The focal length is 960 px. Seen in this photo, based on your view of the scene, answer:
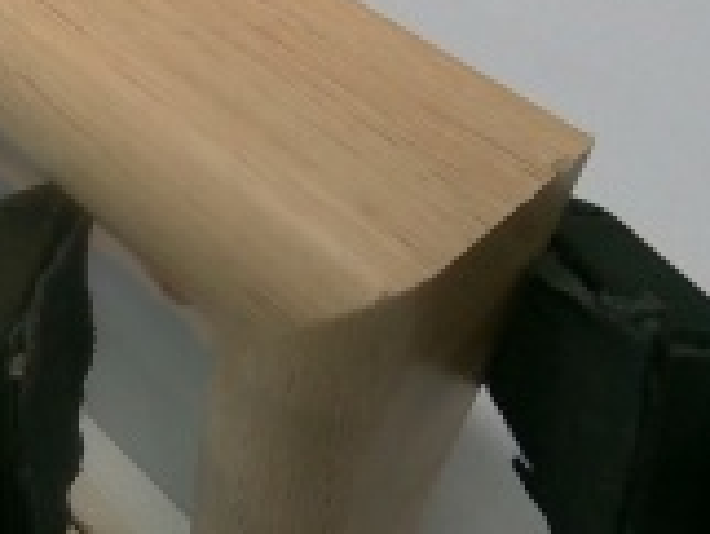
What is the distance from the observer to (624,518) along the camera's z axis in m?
0.080

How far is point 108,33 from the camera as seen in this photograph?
7.9 cm

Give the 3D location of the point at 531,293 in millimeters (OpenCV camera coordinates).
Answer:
(15, 2, 89)

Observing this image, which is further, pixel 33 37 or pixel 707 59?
pixel 707 59

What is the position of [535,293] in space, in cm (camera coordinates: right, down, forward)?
(1.5, 0.2, 8.8)

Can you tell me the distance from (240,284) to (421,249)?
1.3 centimetres

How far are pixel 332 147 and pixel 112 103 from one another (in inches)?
0.71

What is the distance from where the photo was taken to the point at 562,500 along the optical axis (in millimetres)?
88

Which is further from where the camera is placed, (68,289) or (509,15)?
(509,15)

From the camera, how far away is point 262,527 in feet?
0.286

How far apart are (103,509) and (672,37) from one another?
219mm

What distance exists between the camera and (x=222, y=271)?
70mm

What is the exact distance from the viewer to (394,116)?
78mm

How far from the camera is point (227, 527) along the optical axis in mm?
89

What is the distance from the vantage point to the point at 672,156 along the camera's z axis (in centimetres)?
25.6

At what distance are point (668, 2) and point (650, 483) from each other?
24.6 centimetres

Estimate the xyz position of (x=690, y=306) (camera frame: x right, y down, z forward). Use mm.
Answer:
(26, 3, 81)

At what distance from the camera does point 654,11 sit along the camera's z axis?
0.962 ft
